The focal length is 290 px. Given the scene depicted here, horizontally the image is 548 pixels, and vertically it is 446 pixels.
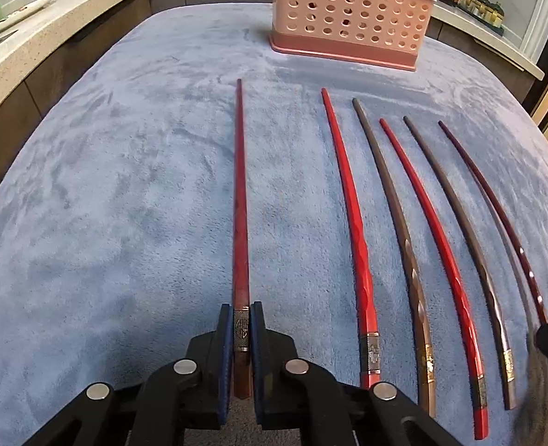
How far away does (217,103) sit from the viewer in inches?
8.27

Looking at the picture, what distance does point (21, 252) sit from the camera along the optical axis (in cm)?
12.7

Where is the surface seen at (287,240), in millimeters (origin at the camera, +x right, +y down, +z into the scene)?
(7, 9, 149)

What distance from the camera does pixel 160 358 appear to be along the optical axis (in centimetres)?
11.0

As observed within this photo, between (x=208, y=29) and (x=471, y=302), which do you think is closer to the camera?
(x=471, y=302)

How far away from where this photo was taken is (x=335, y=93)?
0.232m

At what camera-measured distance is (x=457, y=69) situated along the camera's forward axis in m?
0.339

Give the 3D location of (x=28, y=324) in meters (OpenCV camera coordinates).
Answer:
(-0.133, 0.055, 0.105)

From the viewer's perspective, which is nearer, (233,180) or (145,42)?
(233,180)

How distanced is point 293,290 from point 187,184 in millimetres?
88

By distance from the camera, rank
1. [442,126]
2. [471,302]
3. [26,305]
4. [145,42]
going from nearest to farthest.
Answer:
1. [26,305]
2. [471,302]
3. [442,126]
4. [145,42]

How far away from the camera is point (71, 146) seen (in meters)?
0.177

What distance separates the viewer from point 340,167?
0.588ft

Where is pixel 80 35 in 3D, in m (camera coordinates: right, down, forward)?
(-0.277, -0.291, 0.285)

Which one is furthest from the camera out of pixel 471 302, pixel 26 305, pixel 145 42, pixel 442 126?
pixel 145 42

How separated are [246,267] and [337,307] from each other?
0.049 meters

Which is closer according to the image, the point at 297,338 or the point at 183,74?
the point at 297,338

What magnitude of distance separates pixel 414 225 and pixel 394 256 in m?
0.029

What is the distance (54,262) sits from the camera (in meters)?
0.127

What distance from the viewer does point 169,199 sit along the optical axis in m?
0.157

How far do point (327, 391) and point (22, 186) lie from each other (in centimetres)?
23.6

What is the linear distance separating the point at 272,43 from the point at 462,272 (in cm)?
29.0

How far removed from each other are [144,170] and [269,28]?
0.934ft
